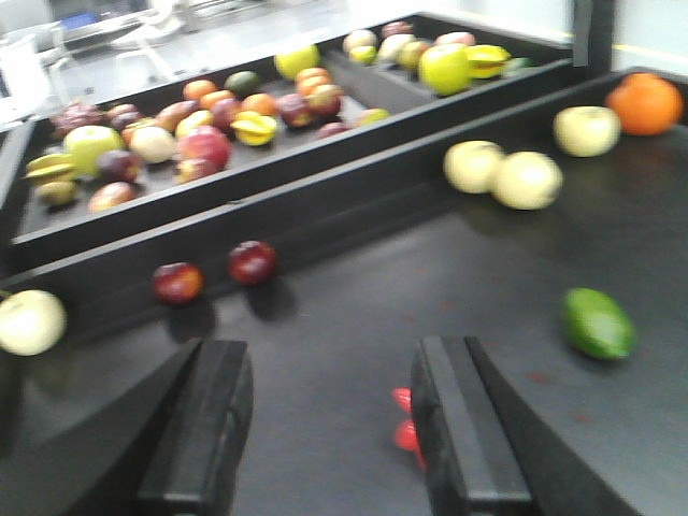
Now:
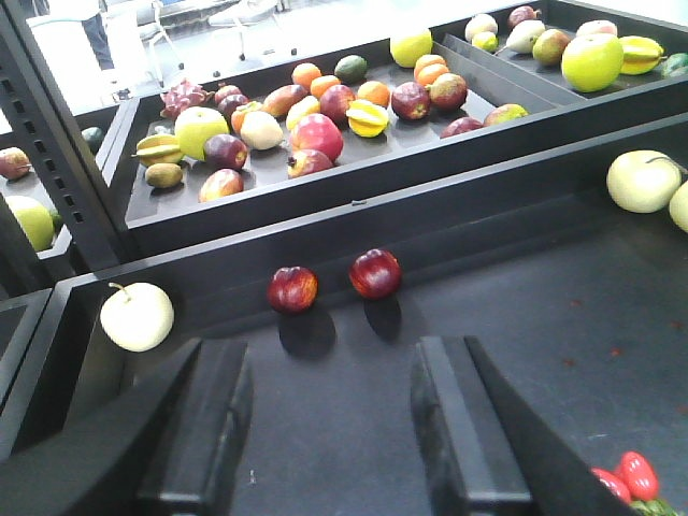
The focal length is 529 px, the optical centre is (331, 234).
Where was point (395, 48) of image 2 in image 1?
[278, 64]
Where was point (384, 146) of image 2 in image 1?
[269, 152]
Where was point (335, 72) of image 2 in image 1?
[226, 88]
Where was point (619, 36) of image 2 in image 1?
[472, 45]
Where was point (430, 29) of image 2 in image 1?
[316, 45]
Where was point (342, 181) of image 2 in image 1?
[223, 184]
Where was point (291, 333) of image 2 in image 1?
[177, 323]
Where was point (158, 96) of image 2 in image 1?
[49, 118]
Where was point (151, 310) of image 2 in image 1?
[41, 314]
